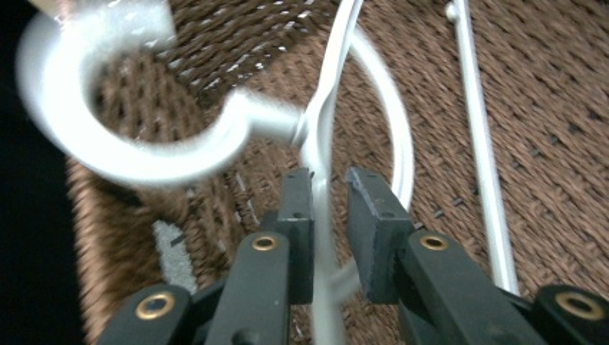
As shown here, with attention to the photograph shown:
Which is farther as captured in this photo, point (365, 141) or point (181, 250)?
point (365, 141)

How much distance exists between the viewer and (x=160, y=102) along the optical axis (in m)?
0.190

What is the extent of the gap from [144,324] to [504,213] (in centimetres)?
16.4

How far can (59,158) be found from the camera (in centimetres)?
105.1

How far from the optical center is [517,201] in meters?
0.155

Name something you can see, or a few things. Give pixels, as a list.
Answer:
- white hanger (325, 135)

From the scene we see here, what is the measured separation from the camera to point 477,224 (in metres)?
0.159

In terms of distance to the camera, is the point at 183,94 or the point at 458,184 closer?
the point at 458,184

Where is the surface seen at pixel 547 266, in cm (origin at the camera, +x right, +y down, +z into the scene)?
(11.2, 4.3, 14.2)

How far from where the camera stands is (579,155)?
0.154 metres

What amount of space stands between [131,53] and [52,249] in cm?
95.3

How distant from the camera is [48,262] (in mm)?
837

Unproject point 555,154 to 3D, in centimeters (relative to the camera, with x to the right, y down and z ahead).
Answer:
(12.8, -0.9, 15.7)

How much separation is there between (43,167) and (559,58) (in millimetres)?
1271

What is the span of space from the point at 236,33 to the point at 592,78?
8.79 inches

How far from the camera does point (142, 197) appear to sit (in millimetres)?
118

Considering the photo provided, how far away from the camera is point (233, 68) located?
25.4 centimetres

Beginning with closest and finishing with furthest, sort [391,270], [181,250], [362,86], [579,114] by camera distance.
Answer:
1. [391,270]
2. [181,250]
3. [579,114]
4. [362,86]
